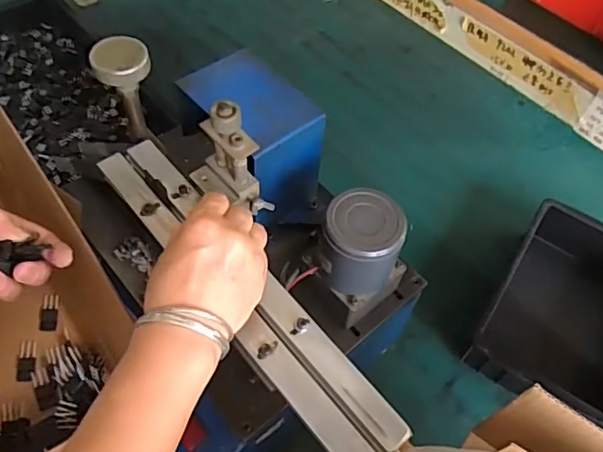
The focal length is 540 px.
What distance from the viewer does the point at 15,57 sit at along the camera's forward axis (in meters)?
1.044

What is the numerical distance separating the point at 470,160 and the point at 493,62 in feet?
1.745

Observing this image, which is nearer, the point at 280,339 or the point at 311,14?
the point at 280,339

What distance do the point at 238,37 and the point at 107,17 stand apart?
0.914 ft

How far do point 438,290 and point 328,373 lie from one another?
0.453 meters

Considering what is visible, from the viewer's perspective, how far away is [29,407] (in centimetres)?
53.6

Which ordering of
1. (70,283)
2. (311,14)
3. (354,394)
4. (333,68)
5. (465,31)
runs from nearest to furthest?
(354,394), (465,31), (70,283), (333,68), (311,14)

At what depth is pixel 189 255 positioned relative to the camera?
36.7 cm

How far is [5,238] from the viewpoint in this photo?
422 mm

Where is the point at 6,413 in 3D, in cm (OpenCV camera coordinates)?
(-28.1, 17.9, 52.6)

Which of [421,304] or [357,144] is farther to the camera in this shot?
[357,144]

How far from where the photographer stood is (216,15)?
1.218 metres

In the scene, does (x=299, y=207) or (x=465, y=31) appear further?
(x=299, y=207)

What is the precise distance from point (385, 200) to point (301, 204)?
5.96 inches

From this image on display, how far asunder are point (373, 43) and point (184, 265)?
3.112 feet

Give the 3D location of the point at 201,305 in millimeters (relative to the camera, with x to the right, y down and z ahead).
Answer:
(-67, 53, 364)

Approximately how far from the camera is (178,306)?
1.185 feet

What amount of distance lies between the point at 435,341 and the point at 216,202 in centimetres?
49.5

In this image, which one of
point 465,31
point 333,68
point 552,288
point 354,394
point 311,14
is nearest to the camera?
point 354,394

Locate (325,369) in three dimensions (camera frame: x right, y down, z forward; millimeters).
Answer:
(19, 110, 418)

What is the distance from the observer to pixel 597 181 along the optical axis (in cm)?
95.0

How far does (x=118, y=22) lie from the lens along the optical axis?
1.142m

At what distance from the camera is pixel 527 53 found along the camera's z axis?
46.8 cm
